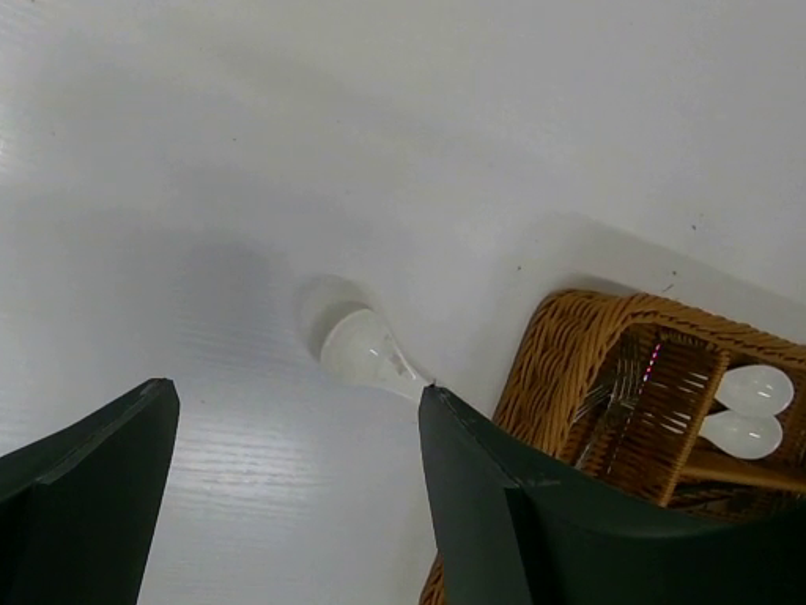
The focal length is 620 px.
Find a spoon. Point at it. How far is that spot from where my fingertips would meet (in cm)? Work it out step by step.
Where the fingertips would meet: at (292, 396), depth ≈ 14.9 cm
Spoon: at (746, 438), depth ≈ 48.9 cm
Forward = object depth − fingertip depth = 48.9 − 14.9 = 34.0 cm
Right of the fingertips ≈ 34.9 cm
Down from the fingertips ≈ 7.3 cm
Distance = √(forward² + right² + down²) = √(34.0² + 34.9² + 7.3²) = 49.3 cm
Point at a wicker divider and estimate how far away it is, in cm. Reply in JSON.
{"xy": [567, 352], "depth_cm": 35.5}
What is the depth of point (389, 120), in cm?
31.8
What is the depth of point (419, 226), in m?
0.342
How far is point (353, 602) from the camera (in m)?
0.403
